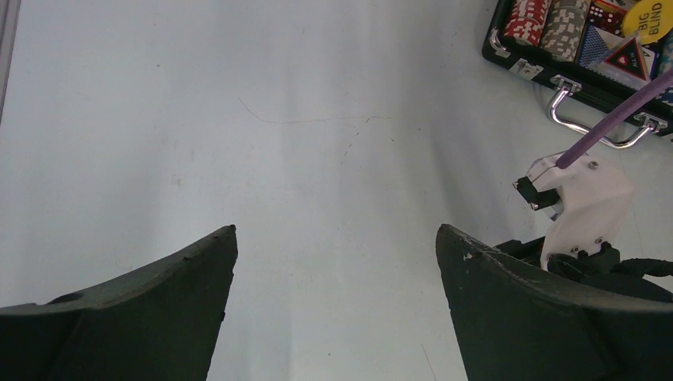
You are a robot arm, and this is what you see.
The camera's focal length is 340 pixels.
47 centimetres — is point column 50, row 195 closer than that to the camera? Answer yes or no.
Yes

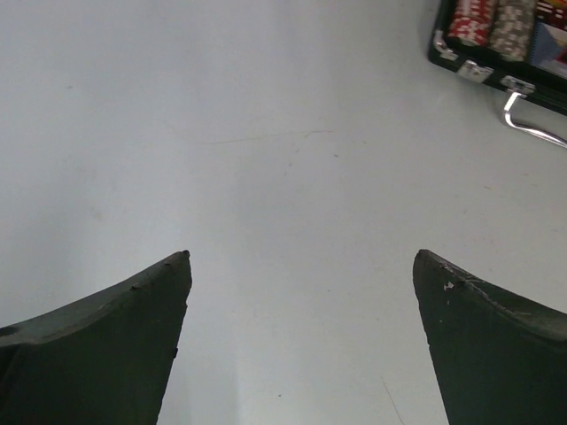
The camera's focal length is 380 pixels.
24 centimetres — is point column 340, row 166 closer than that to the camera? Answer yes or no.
No

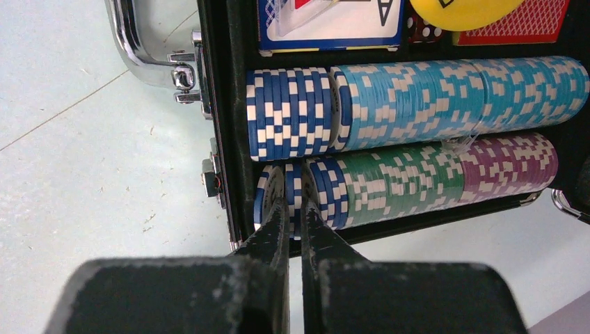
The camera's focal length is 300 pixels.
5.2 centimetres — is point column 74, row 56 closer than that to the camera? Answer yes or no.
No

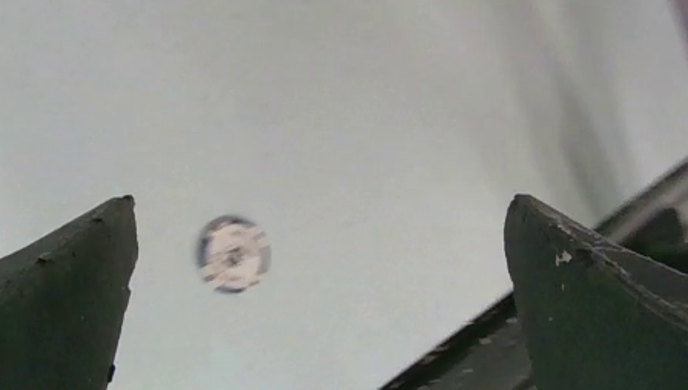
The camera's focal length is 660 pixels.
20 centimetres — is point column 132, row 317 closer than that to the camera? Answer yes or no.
No

